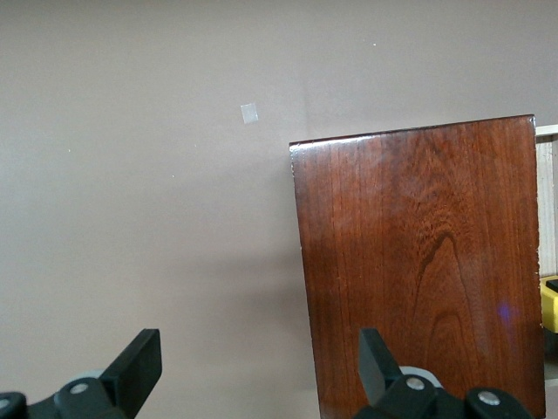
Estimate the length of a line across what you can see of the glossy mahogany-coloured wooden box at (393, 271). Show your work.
Real size ≈ 25.0 cm
Endpoints: (305, 275), (537, 266)
Apparent size = √((537 − 305)² + (275 − 266)²) = 232 px
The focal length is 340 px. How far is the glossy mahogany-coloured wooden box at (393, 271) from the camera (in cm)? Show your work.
Depth = focal length × real size / apparent size = 340 × 25.0 / 232 = 36.6 cm
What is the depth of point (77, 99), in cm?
56.2
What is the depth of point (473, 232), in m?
0.360
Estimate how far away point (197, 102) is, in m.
0.557
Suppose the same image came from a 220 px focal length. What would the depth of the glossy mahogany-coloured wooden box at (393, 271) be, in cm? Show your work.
Depth = focal length × real size / apparent size = 220 × 25.0 / 232 = 23.7 cm
